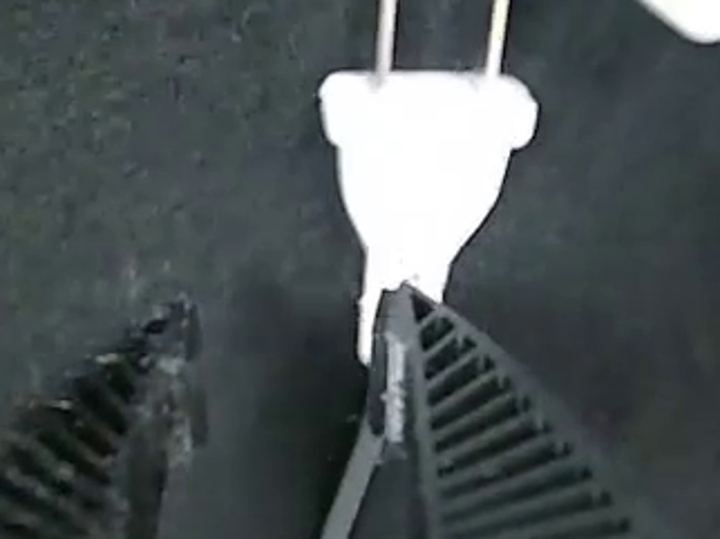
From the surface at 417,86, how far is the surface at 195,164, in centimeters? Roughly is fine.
3 cm or so.
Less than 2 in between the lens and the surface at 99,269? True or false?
false
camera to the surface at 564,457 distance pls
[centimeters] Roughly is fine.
Looks like 10 cm.
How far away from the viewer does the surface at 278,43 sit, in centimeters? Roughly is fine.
It's about 12 cm away.
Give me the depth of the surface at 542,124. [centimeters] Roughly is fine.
Depth: 13 cm.
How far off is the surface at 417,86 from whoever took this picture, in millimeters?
It's roughly 122 mm from the lens.
